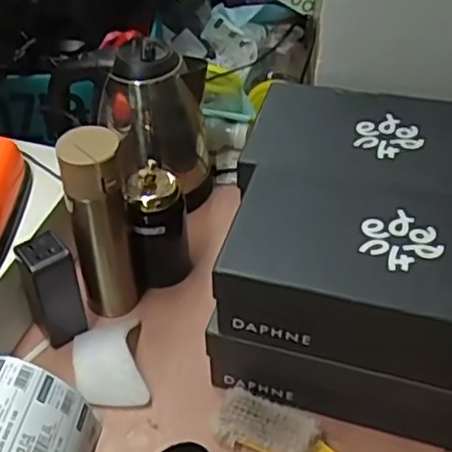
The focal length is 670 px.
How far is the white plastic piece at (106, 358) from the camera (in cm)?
72.8
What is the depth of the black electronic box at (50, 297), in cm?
74.5
